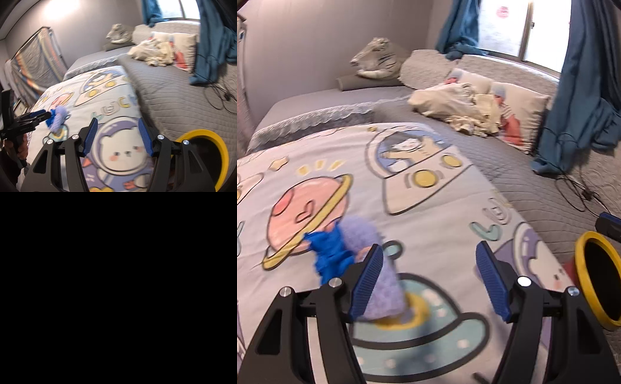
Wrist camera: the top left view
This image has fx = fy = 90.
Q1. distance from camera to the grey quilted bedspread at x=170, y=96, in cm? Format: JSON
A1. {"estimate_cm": 44.6}

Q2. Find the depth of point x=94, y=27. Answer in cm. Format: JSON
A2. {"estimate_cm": 170.2}

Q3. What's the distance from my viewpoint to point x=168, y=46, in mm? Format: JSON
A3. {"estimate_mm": 713}

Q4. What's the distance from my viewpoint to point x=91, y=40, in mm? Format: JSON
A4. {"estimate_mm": 1895}

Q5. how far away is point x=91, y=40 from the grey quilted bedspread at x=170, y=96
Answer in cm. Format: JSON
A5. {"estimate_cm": 221.9}

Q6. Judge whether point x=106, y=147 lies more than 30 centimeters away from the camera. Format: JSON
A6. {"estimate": false}

